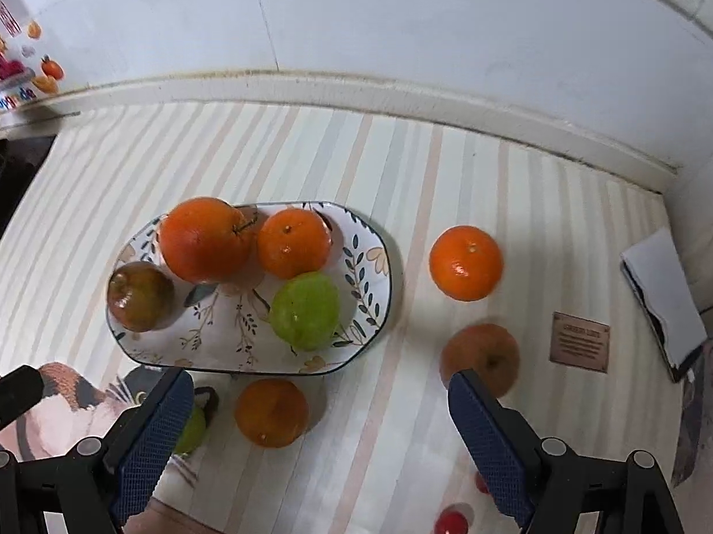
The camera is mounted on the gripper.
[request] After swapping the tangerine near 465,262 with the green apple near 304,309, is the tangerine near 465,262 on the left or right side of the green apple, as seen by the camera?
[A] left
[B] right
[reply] [A] left
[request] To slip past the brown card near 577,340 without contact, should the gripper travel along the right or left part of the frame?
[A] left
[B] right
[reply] [A] left
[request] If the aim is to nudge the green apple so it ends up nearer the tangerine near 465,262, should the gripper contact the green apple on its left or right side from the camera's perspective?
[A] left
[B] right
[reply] [A] left
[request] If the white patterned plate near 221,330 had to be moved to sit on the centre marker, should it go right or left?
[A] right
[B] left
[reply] [A] right
